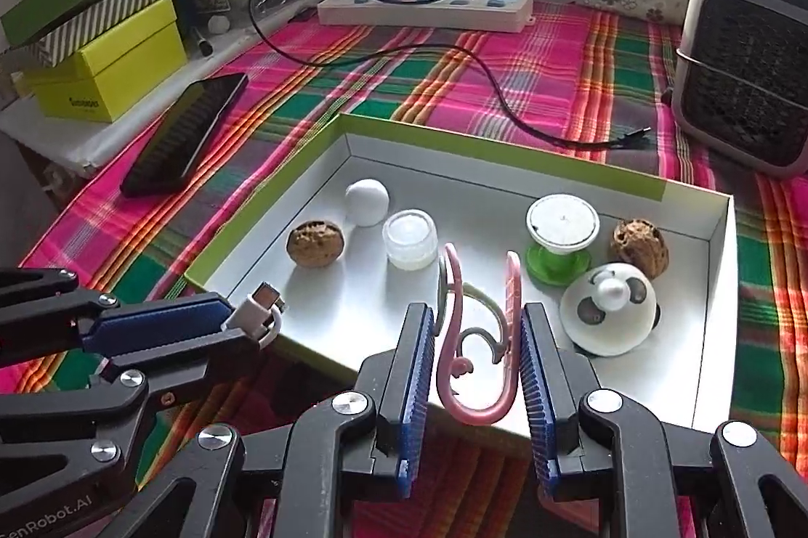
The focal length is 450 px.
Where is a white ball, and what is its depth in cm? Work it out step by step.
Location: (367, 201)
Edge pixels: (364, 178), (369, 226)
Span in the image = √((369 − 364)² + (226 − 178)²) = 48 px
Real span ≈ 2.6 cm
Depth = focal length × real span / span in the image = 450 × 2.6 / 48 = 24.4 cm
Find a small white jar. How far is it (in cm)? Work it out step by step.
Location: (410, 239)
Edge pixels: (404, 210), (417, 271)
Span in the image = √((417 − 404)² + (271 − 210)²) = 62 px
Real span ≈ 3.2 cm
Depth = focal length × real span / span in the image = 450 × 3.2 / 62 = 23.2 cm
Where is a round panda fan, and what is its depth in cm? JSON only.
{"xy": [610, 310], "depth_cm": 18.1}
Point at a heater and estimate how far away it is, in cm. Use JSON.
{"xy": [761, 74], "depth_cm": 23.0}
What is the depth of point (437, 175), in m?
0.275
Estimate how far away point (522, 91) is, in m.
0.350
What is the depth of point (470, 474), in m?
0.153
